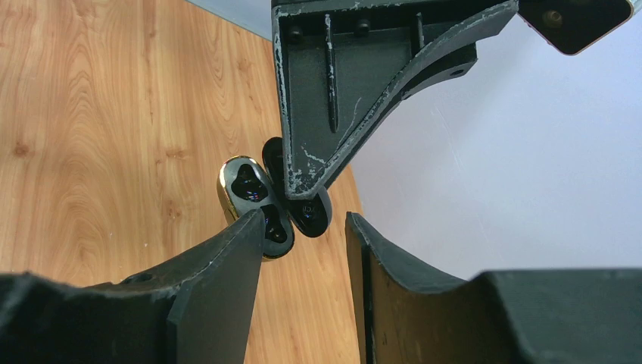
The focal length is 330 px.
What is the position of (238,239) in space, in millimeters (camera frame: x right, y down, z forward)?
(-26, 19, 106)

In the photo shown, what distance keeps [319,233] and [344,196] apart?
1.850 feet

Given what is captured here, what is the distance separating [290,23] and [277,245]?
0.318ft

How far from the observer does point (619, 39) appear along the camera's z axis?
0.470m

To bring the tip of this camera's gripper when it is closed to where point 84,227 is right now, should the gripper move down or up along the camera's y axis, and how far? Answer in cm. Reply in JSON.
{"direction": "down", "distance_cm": 3.5}

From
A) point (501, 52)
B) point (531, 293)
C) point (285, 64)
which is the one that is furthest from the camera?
point (501, 52)

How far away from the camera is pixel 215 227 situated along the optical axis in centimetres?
47.2

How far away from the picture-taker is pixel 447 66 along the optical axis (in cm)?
16.9

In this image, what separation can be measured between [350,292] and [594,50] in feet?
1.835

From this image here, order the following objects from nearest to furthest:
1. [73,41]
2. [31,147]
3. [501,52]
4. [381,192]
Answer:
1. [31,147]
2. [73,41]
3. [501,52]
4. [381,192]

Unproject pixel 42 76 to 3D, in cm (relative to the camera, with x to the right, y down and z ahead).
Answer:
(-33.0, -12.4, 38.6)

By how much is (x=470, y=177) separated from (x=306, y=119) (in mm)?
530

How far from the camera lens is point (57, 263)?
33.0 cm

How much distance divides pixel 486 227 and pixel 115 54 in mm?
652

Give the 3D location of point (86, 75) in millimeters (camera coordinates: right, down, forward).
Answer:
(-304, -138, 423)

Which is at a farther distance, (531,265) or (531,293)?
(531,265)

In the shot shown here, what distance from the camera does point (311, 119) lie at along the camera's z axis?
5.76 inches

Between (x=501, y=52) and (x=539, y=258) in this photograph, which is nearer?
(x=539, y=258)

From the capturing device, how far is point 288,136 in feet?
0.479

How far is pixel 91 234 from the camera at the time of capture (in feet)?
1.183

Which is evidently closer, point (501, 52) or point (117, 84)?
point (117, 84)

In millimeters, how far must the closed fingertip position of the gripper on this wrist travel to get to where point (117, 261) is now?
322

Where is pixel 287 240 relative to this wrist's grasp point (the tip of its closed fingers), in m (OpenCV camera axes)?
(-0.008, 0.010, 0.000)

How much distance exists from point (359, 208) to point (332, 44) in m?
0.627

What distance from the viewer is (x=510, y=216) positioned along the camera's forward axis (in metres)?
0.543

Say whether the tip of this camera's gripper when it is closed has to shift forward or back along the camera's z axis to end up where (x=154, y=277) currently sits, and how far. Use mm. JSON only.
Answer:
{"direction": "back", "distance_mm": 76}

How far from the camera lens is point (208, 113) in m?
0.542
